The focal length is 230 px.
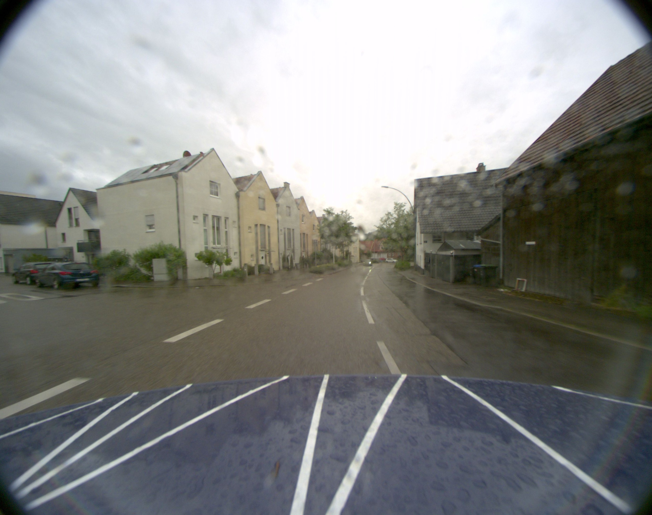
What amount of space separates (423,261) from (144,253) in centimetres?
2075

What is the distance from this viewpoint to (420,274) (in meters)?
21.4

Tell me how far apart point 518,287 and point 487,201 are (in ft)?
40.3

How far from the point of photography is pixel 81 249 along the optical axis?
25609mm

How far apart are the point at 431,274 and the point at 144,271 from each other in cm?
2194

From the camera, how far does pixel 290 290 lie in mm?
12463

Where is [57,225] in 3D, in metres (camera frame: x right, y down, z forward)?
(-35.26, -4.51, 29.97)

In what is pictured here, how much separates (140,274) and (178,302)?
335 inches

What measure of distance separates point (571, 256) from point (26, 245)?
48846 mm

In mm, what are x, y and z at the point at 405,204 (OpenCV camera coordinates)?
(15033, -10647, 43868)

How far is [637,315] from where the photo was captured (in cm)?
544

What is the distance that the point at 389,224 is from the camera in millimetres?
39835

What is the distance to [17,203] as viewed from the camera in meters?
28.8

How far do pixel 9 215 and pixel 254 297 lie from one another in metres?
39.2

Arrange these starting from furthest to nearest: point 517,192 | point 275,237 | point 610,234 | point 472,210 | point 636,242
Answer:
point 275,237 → point 472,210 → point 517,192 → point 610,234 → point 636,242

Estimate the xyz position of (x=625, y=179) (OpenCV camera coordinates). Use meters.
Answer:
(7.80, -2.10, 5.99)

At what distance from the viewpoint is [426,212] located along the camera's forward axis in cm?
2027

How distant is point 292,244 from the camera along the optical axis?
94.2 feet

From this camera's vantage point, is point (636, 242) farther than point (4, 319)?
No

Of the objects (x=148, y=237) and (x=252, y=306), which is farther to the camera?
(x=148, y=237)

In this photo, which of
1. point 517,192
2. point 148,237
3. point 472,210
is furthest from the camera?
point 472,210

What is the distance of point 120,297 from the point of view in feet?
34.9

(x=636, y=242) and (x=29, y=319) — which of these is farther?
(x=29, y=319)
